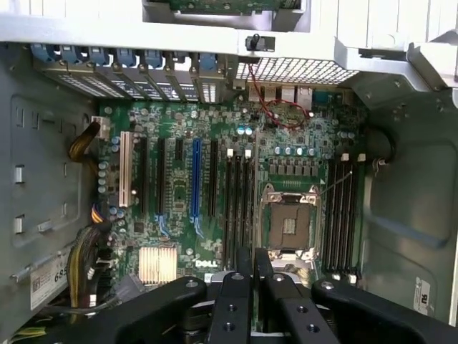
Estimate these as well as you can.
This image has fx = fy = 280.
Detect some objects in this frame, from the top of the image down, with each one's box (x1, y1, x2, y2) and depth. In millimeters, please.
green motherboard: [97, 90, 366, 285], 338 mm
black yellow cable bundle: [68, 122, 100, 173], 265 mm
white expansion slot: [119, 132, 134, 207], 322 mm
black memory slot: [156, 138, 166, 214], 334 mm
blue expansion slot: [190, 138, 203, 238], 335 mm
black memory slot: [137, 138, 149, 214], 334 mm
black memory slot: [175, 138, 184, 161], 332 mm
black memory slot: [208, 140, 218, 217], 335 mm
black memory slot: [230, 156, 241, 269], 342 mm
black memory slot: [223, 158, 233, 267], 338 mm
black memory slot: [238, 159, 251, 247], 340 mm
black memory slot: [322, 161, 336, 272], 351 mm
black memory slot: [337, 163, 352, 272], 346 mm
black memory slot: [331, 163, 344, 271], 349 mm
black memory slot: [346, 165, 359, 270], 347 mm
black yellow cable bundle: [67, 226, 102, 323], 266 mm

